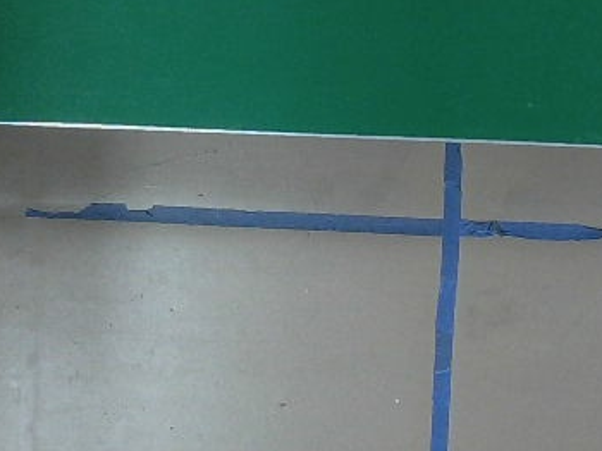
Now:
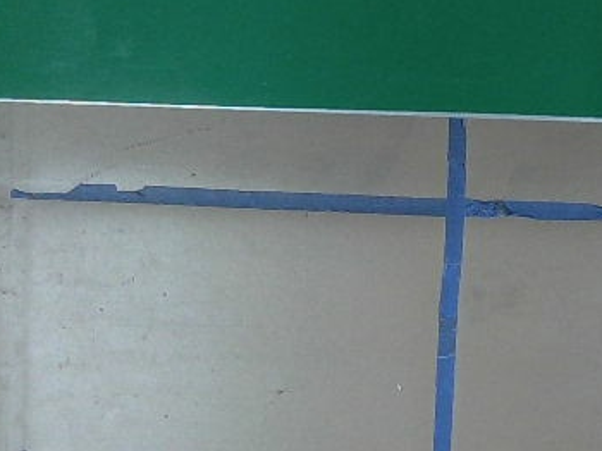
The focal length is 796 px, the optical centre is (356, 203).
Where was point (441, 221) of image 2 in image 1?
[437, 240]
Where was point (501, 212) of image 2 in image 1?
[495, 232]
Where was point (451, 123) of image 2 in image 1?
[448, 148]
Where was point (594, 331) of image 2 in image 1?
[585, 347]
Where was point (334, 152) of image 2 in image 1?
[335, 174]
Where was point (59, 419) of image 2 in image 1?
[68, 430]
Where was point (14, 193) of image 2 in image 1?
[28, 212]
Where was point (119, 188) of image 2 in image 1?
[129, 207]
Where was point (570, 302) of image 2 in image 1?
[562, 319]
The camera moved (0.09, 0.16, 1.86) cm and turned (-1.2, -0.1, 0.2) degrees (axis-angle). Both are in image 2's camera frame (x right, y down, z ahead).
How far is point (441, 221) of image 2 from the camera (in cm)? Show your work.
In image 1: (437, 240)
Lens distortion: small
Without the rotation = (437, 240) rotated by (1.2, 0.1, -0.2) degrees = (438, 223)
Parallax in x = 438 - 441 = -3 px, too small to triangulate
Depth by eye ≈ 44.7 cm
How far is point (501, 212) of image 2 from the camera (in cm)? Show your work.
In image 1: (495, 232)
Lens distortion: small
Without the rotation = (495, 232) rotated by (1.2, 0.1, -0.2) degrees = (496, 215)
Parallax in x = 496 - 501 = -5 px, too small to triangulate
Depth by eye ≈ 44.6 cm
